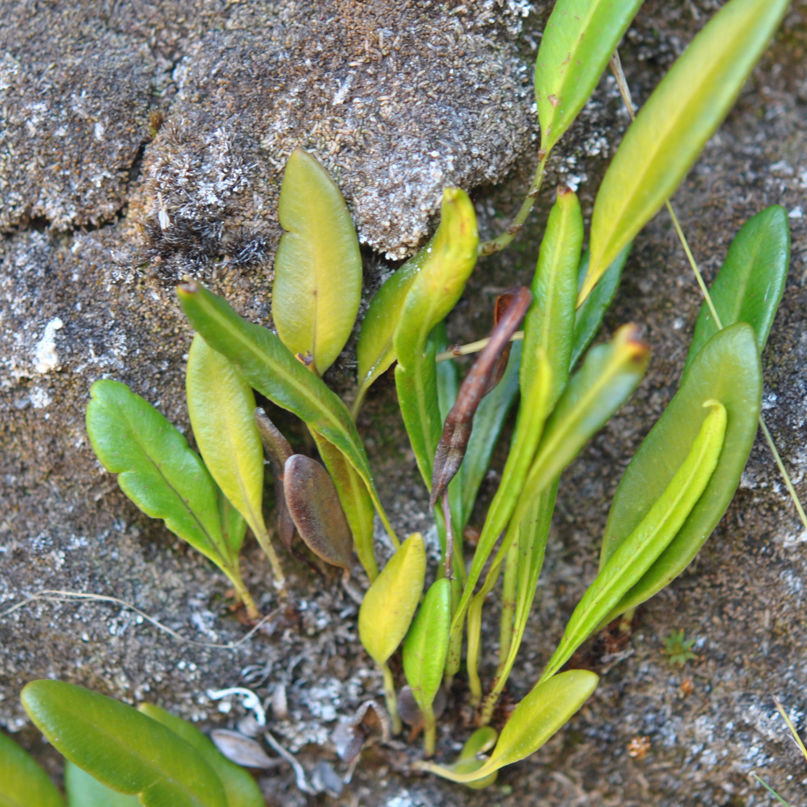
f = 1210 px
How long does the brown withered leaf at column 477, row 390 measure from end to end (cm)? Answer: 4.3 cm
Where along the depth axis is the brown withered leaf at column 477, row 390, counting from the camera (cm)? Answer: 22.1 cm
